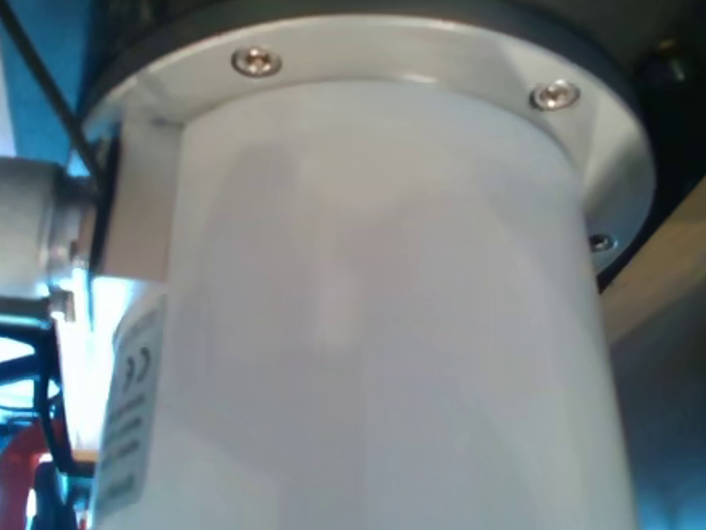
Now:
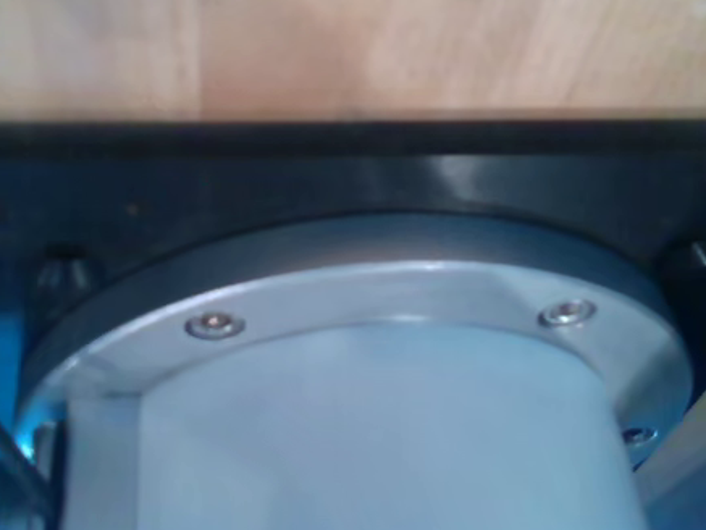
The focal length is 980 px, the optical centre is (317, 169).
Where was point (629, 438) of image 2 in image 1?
[593, 245]
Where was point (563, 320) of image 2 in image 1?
[550, 105]
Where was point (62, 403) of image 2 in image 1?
[117, 122]
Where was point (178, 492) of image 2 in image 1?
[210, 191]
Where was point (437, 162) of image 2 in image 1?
out of view
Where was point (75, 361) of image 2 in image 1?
[134, 80]
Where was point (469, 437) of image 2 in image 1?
[456, 175]
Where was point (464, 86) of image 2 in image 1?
out of view
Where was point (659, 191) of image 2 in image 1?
out of view
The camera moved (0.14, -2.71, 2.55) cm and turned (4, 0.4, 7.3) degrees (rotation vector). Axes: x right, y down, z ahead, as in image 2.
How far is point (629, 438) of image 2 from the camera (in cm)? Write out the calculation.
In image 1: (593, 245)
Lens distortion: small
With the camera's turn undone = (593, 245) rotated by (-4, -0.4, -7.3) degrees = (599, 278)
Shift in y = 278 - 438 = -160 px
Pixels from centre = 278 - 169 = 109 px
Depth = (focal length · move down - pixels from centre · move ahead) / shift = (980 · (-2.71) - 109 · 2.55) / (-160) = (-2655.8 - 277.95) / (-160) = -2933.75 / (-160) = 18.3 cm
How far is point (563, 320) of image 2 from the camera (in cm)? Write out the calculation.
In image 1: (550, 105)
Lens distortion: small
With the camera's turn undone = (550, 105) rotated by (-4, -0.4, -7.3) degrees = (536, 145)
Shift in y = 145 - 320 = -175 px
Pixels from centre = 145 - 169 = -24 px
Depth = (focal length · move down - pixels from centre · move ahead) / shift = (980 · (-2.71) - (-24) · 2.55) / (-175) = (-2655.8 - (-61.2)) / (-175) = -2594.6 / (-175) = 14.8 cm
